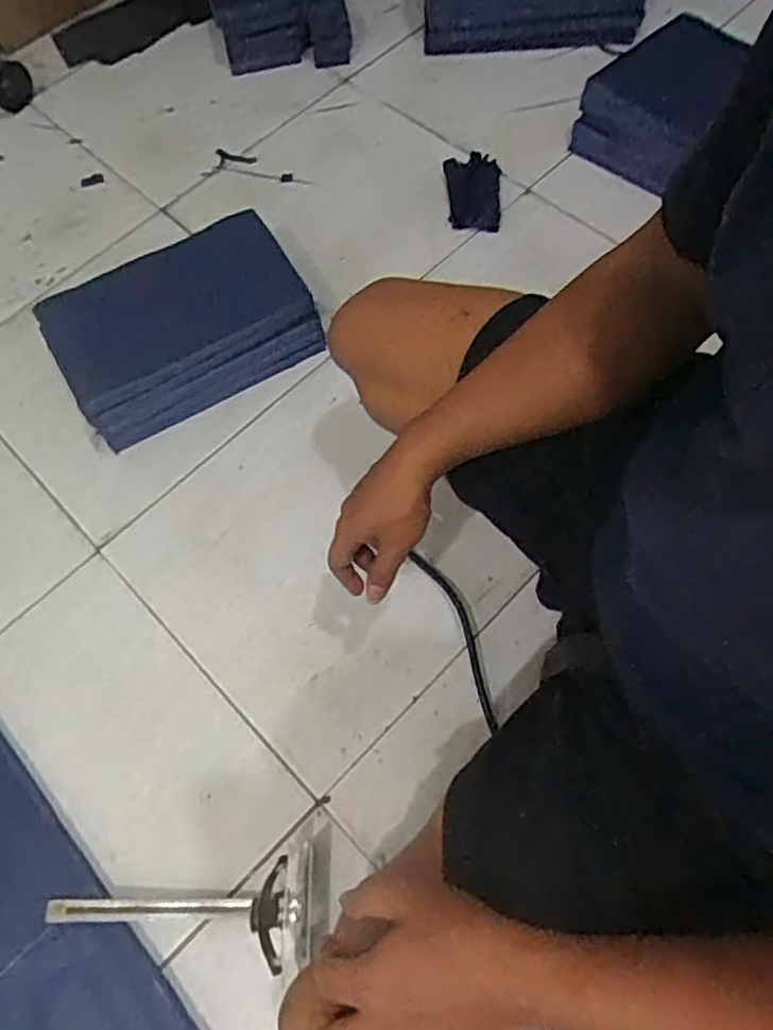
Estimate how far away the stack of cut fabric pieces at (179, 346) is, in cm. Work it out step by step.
Edge pixels: (68, 385), (298, 272)
Actual size ≈ 33.7 cm
Size in the image = √((298 − 68)² + (385 − 272)²) = 256 px
Focal length ≈ 680 px
Distance = focal length × actual size / size in the image = 680 × 33.7 / 256 = 89.5 cm
